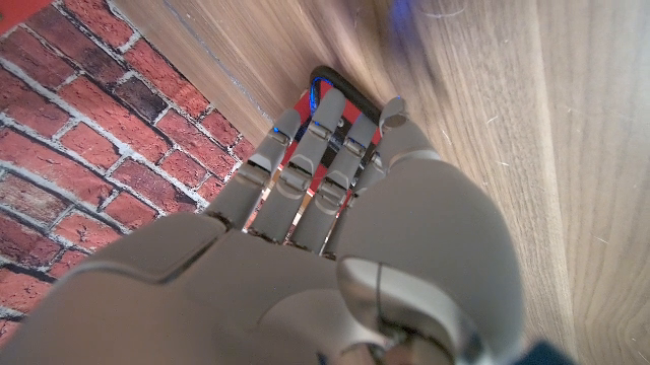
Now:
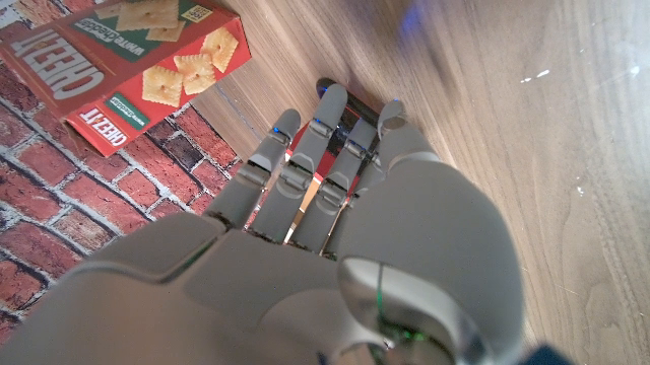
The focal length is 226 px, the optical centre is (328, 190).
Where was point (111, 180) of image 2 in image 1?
[50, 137]
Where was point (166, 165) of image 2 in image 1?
[120, 117]
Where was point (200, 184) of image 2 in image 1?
[168, 139]
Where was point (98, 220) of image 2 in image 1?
[45, 186]
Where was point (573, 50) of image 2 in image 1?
out of view
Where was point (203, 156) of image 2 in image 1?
[167, 105]
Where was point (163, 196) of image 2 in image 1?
[123, 155]
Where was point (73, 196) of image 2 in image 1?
[4, 157]
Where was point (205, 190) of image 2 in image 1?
[176, 146]
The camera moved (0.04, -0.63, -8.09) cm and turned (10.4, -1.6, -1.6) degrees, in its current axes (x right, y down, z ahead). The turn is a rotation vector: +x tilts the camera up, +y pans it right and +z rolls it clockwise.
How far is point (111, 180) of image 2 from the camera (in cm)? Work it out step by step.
Same point in image 1: (50, 137)
Lens distortion: small
Without the rotation = (50, 137) rotated by (-10.4, 1.6, 1.6) degrees = (73, 173)
Shift in x = 73 − 111 = -38 px
Pixels from centre = 73 − 328 = -255 px
Depth = (focal length × move right − pixels from centre × move ahead) ÷ shift = (226 × 0.04 − (-255) × (-8.09)) ÷ (-38) = (9.04 − 2062.95) ÷ (-38) = -2053.91 ÷ (-38) = 54.1 cm
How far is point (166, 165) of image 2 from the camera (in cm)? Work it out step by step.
Same point in image 1: (120, 117)
Lens distortion: small
Without the rotation = (120, 117) rotated by (-10.4, 1.6, 1.6) degrees = (141, 156)
Shift in x = 141 − 166 = -25 px
Pixels from centre = 141 − 328 = -187 px
Depth = (focal length × move right − pixels from centre × move ahead) ÷ shift = (226 × 0.04 − (-187) × (-8.09)) ÷ (-25) = (9.04 − 1512.83) ÷ (-25) = -1503.79 ÷ (-25) = 60.2 cm
